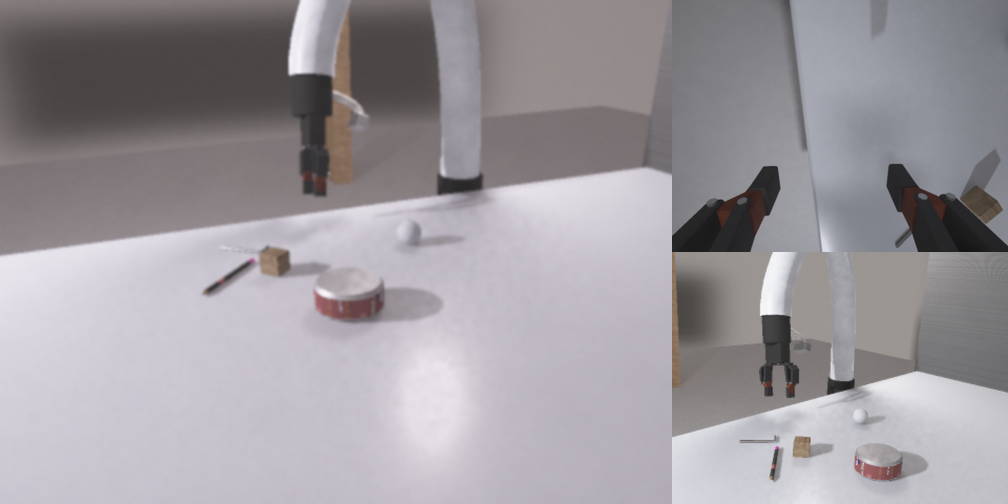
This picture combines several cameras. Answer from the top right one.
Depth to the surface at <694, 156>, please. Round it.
87 cm
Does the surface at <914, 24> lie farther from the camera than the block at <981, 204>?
no
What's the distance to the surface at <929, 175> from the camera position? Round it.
22 cm
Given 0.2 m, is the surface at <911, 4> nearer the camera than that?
yes
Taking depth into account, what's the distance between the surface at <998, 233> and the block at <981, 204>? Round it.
19 cm
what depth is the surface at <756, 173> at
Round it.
100 cm
